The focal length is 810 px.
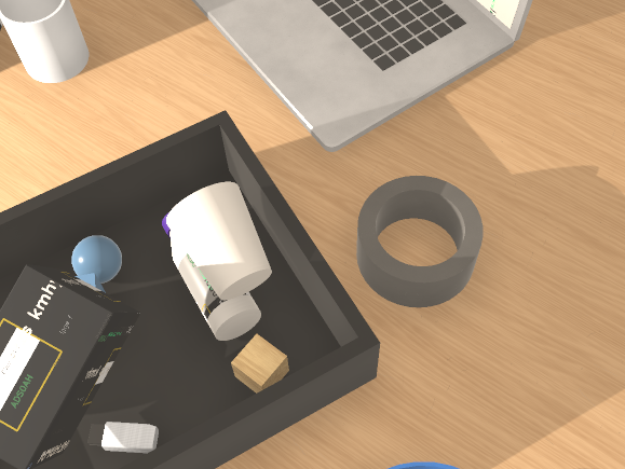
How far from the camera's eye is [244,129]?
805mm

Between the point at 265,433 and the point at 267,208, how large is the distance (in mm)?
190

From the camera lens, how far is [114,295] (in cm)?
71.2

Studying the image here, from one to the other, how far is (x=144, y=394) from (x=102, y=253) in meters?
0.124

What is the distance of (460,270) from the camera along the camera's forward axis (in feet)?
2.182

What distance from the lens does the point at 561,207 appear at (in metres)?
0.749

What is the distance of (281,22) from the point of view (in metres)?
0.861

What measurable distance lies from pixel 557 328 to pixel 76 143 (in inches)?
19.27

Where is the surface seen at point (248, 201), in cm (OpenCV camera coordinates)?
(-6.0, -3.1, 75.6)

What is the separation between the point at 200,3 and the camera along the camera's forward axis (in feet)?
2.888

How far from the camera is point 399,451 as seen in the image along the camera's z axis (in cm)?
63.9

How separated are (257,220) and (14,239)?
8.40 inches

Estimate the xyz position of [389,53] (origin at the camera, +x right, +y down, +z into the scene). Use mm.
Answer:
(79, -188, 833)

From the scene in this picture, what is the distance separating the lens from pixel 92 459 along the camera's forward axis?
63.9 centimetres

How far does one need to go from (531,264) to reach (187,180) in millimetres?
324

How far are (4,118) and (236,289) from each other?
351mm

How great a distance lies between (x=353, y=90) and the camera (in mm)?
811

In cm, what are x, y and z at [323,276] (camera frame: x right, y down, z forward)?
(0.8, 3.3, 63.5)
